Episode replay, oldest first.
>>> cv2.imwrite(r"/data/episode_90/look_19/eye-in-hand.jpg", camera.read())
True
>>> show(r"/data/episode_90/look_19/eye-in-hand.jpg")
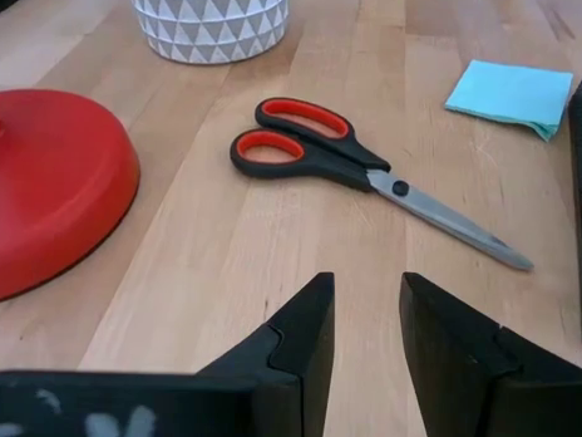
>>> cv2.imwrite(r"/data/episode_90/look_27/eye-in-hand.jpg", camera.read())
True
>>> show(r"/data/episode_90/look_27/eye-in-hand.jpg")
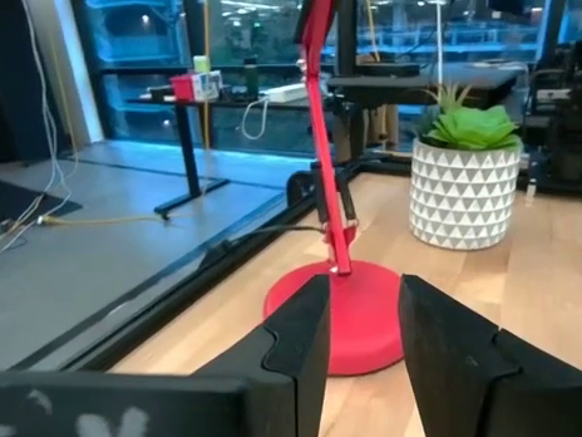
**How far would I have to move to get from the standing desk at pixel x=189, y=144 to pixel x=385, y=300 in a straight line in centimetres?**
Roughly 287.7 cm in a straight line.

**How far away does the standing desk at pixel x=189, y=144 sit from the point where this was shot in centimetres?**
Maybe 303.8 cm.

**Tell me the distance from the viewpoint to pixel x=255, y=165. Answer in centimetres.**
It's roughly 380.2 cm from the lens.

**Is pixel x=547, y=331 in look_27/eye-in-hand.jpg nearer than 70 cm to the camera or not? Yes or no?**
Yes.

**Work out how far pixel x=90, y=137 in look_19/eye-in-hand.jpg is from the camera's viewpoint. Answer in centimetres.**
Maybe 23.6 cm.

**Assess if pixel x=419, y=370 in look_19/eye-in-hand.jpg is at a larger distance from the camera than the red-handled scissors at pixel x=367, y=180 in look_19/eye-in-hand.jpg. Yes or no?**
No.

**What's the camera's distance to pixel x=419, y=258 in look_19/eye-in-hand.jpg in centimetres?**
About 21.0 cm from the camera.

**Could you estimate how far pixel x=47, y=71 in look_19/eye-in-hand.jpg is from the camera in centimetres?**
I'd say 33.3 cm.

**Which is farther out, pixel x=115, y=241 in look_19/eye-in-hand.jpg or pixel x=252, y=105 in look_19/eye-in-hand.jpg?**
Pixel x=252, y=105 in look_19/eye-in-hand.jpg, by depth.

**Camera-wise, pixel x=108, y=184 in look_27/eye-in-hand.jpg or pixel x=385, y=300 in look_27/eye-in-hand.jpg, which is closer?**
Should be pixel x=385, y=300 in look_27/eye-in-hand.jpg.

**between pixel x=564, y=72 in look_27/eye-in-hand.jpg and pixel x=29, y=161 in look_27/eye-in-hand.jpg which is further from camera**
That's pixel x=29, y=161 in look_27/eye-in-hand.jpg.

